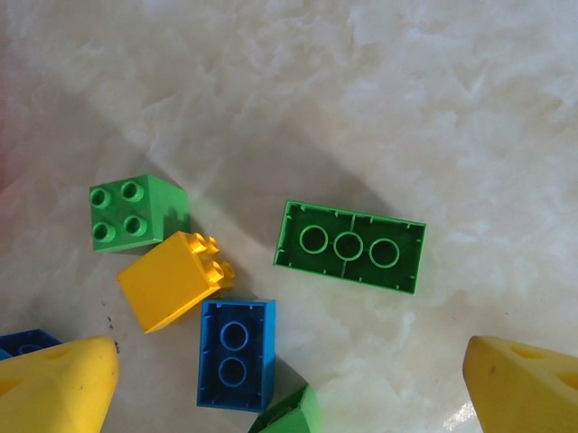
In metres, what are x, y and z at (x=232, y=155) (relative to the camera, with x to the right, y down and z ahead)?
(-0.032, -0.036, 0.199)

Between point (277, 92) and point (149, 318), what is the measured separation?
13.6 cm

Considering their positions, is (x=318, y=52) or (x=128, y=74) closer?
(x=318, y=52)

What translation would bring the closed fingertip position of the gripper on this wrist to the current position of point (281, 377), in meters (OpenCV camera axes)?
(-0.005, 0.044, 0.084)

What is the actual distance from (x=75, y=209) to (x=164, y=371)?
110 millimetres

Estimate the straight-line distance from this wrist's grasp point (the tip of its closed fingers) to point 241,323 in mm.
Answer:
73

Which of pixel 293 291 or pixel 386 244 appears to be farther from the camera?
pixel 293 291

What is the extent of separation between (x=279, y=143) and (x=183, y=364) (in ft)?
0.424

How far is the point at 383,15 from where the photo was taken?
19.6 cm

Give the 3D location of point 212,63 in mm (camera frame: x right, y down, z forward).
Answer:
(-45, -93, 210)

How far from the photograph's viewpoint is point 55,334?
20.3cm

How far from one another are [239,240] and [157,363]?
0.080 metres

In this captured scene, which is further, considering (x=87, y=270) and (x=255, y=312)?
(x=87, y=270)

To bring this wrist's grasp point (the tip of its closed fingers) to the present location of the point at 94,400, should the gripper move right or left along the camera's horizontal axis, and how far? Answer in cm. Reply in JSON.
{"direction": "left", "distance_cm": 4.7}

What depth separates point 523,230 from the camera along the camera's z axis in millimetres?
168

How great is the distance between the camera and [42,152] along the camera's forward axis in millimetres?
222

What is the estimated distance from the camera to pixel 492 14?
18.5cm

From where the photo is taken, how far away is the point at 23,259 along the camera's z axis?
8.41 inches

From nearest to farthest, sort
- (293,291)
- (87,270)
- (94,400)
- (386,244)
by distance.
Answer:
(94,400)
(386,244)
(293,291)
(87,270)

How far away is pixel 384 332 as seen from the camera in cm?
17.2

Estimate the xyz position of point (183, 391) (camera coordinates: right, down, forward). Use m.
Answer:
(-0.055, 0.090, 0.185)

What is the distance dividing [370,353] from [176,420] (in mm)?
107

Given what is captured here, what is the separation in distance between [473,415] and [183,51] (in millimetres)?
248

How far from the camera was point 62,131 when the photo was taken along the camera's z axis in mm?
222

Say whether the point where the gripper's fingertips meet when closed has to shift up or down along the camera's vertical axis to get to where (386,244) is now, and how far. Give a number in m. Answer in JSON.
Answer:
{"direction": "up", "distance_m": 0.024}

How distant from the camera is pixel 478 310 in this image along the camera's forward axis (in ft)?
0.547

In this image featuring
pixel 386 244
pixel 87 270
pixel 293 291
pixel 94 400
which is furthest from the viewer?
pixel 87 270
